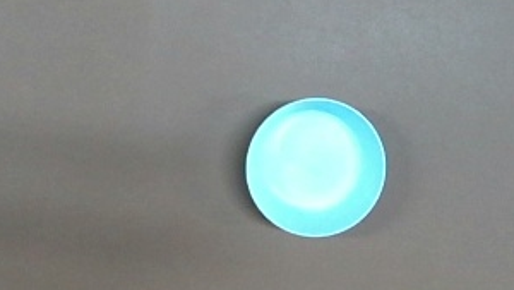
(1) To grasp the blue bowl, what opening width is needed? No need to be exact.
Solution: 12 centimetres.
